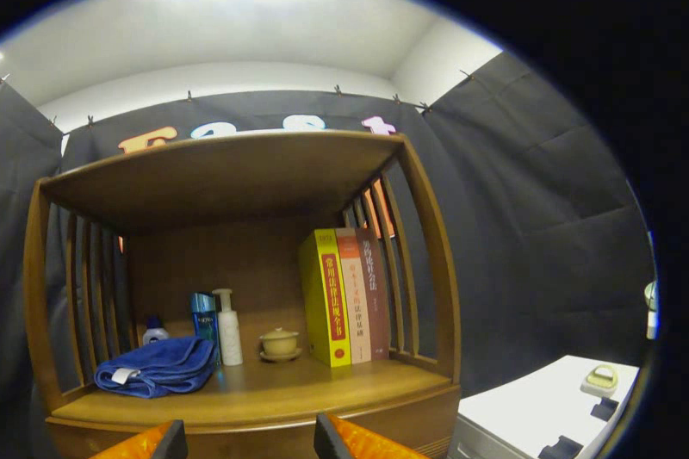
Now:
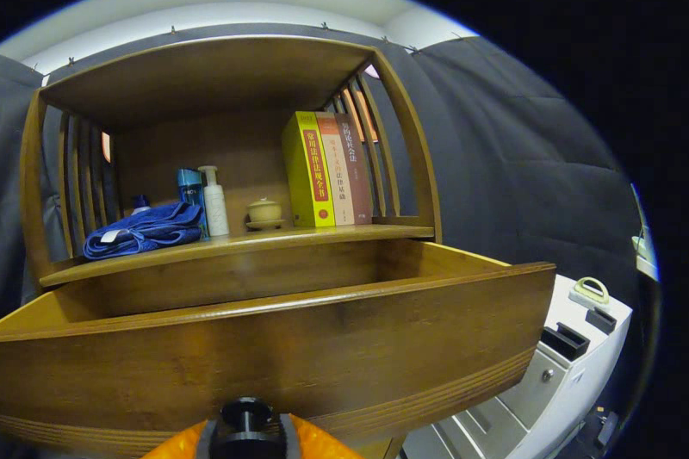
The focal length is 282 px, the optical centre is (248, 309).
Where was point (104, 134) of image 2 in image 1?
[117, 237]
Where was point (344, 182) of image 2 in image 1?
[362, 316]
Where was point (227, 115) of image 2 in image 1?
[244, 227]
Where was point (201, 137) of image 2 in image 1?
[217, 251]
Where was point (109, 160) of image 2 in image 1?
[122, 267]
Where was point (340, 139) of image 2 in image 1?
[360, 262]
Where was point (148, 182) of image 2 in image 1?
[162, 295]
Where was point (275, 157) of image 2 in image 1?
[291, 275]
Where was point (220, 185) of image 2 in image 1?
[234, 311]
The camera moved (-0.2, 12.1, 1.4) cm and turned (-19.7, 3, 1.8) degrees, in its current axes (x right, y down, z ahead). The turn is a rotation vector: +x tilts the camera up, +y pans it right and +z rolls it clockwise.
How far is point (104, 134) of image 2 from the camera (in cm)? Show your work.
Match in image 1: (117, 237)
Lens distortion: too large to triangulate
Estimated depth ≈ 54.2 cm
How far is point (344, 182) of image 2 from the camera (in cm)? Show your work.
Match in image 1: (362, 316)
Lens distortion: too large to triangulate
Estimated depth ≈ 51.1 cm
